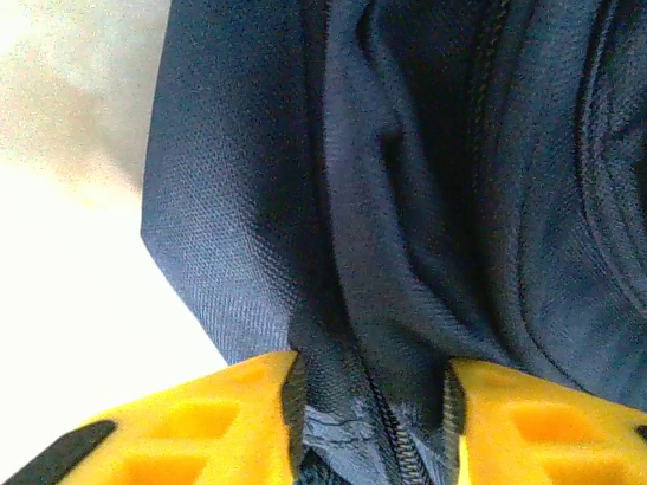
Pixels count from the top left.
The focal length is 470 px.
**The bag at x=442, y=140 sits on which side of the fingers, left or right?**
Right

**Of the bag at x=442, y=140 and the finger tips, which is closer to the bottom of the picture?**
The finger tips

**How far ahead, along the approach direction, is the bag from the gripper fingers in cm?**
3.1 cm

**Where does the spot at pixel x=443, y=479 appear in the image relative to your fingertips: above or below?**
Below

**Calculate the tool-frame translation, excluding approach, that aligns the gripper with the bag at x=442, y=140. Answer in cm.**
1.5 cm to the right, 4.0 cm up

